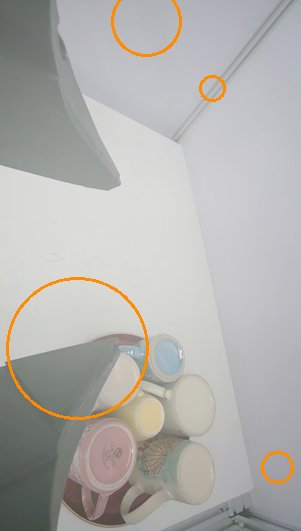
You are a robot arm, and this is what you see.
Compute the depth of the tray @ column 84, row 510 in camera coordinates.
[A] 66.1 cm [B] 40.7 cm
B
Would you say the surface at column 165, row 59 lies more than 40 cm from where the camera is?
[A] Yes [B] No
A
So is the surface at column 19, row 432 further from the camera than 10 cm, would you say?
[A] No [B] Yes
A
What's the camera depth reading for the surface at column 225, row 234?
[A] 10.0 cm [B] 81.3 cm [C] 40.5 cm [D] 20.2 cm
B
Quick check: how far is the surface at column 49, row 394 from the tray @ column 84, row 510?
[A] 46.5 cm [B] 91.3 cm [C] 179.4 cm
A
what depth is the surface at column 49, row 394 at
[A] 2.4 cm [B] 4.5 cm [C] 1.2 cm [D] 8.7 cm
D
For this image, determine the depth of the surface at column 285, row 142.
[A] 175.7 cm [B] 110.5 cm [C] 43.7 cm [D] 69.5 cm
D
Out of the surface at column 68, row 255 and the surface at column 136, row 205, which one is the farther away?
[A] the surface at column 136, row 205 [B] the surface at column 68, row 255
A
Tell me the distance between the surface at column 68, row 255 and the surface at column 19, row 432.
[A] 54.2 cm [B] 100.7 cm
A
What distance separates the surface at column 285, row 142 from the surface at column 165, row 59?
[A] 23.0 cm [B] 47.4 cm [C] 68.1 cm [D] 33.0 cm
B
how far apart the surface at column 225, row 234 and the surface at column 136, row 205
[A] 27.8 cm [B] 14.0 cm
A
